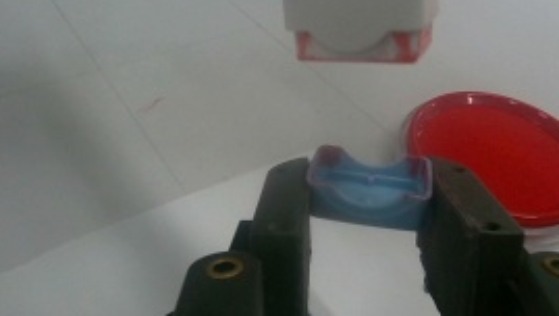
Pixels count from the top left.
Q: distance from camera to point [300, 111]? I need it in cm. Just the number.
A: 21.3
Q: Is point [352, 171] at a shallower depth than the red dish at [503, 159]? True or false?
A: true
Q: depth from camera for point [96, 136]
I need it in cm. Just the number.
A: 19.9
Q: Give me the range from the camera to point [46, 57]. I need it in cm. Just the number.
A: 24.1
Q: which of point [321, 244] and point [300, 127] does the camera see from farther away
A: point [300, 127]
Q: Can you estimate how far the red dish at [503, 159] is from point [352, 171]? I need it in cm. Just the number.
A: 11.7
